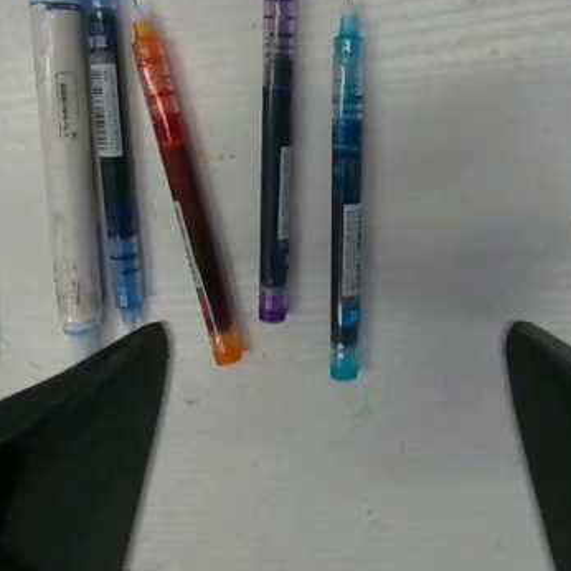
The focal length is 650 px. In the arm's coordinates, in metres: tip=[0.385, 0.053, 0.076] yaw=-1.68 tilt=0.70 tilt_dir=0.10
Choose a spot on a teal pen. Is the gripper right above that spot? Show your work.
Teal pen: at (345, 190)
Going straight down, the gripper lands at: (372, 244)
Gap right in the image ≈ -0.007 m
Gap up in the image ≈ 0.018 m
Image right, in the arm's axes = (cos(yaw), sin(yaw)) = (cos(-1.68), sin(-1.68)) = (-0.109, -0.994)
Image up, in the arm's axes = (-sin(yaw), cos(yaw)) = (0.994, -0.109)
Move = gap right × image right + gap up × image up = -0.007 × (-0.109, -0.994) + 0.018 × (0.994, -0.109) = (0.019, 0.005) m
Goal = tip + move = (0.385, 0.053) + (0.019, 0.005) = (0.404, 0.058) m
Length of the move = √(0.019² + 0.005²) = 0.01965 m
Lined up (within 0.02 m)? 0.01965 < 0.02, so yes
